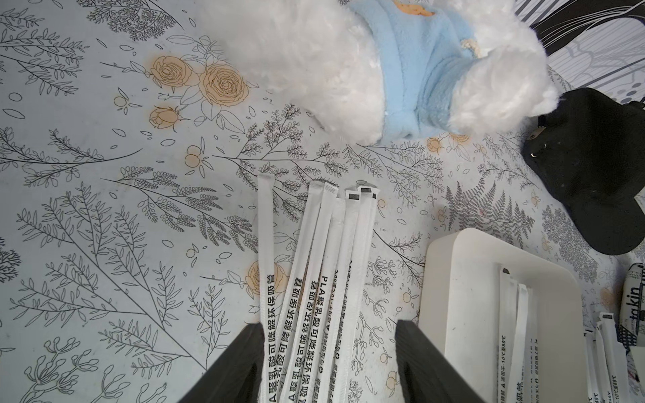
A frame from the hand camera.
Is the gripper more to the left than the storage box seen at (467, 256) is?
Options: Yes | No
Yes
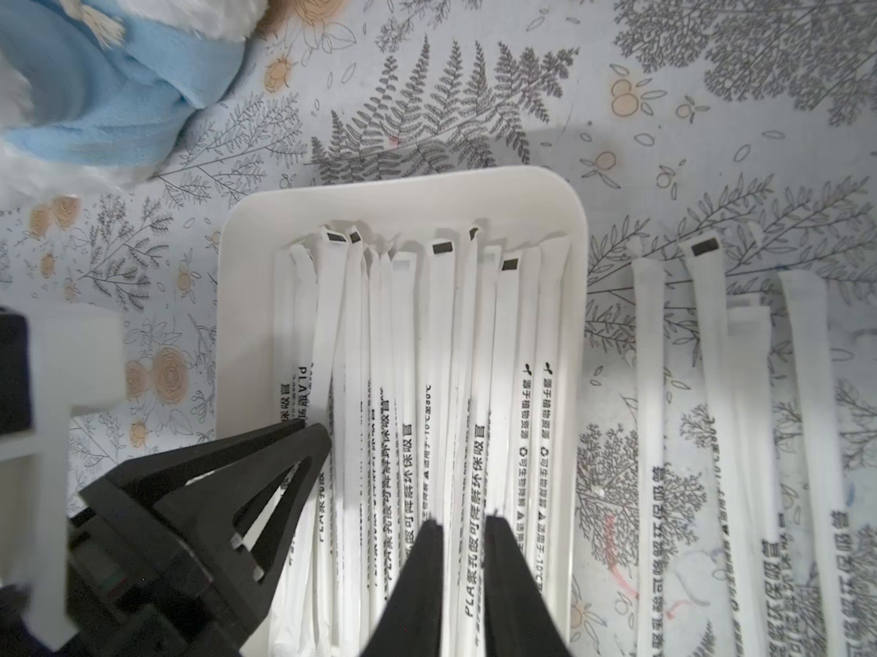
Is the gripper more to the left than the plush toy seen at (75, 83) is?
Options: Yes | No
No
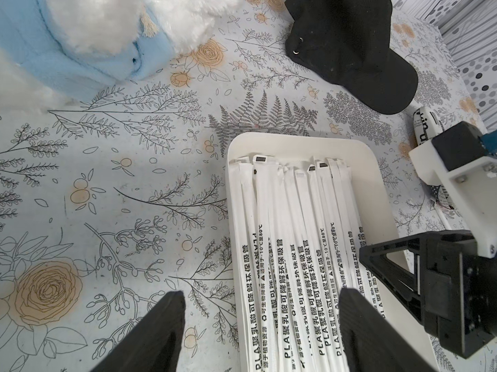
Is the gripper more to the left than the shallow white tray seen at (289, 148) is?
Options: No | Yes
Yes
